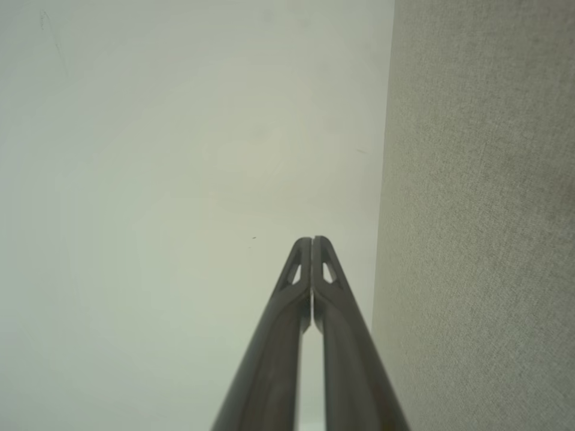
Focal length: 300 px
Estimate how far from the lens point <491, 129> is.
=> 168 millimeters
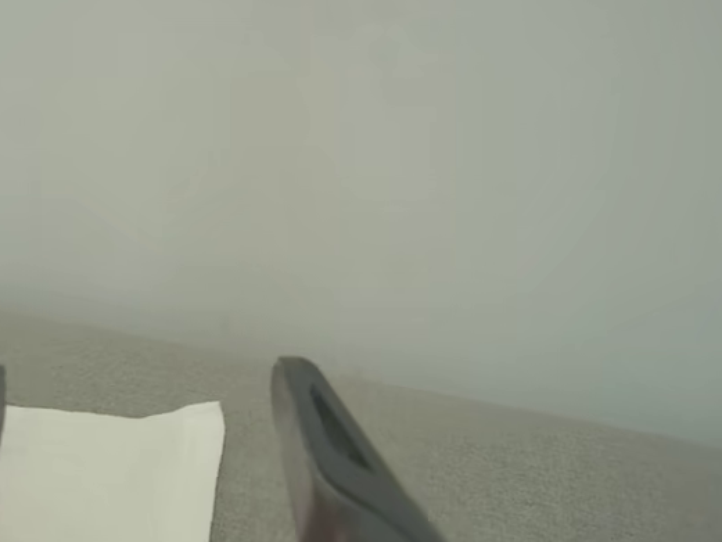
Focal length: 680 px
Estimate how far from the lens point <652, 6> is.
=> 432 millimeters
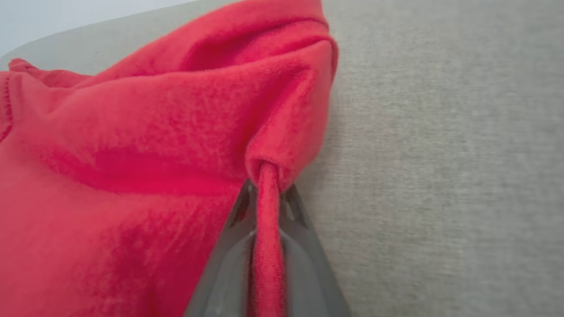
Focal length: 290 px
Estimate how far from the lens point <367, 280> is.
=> 93 millimeters
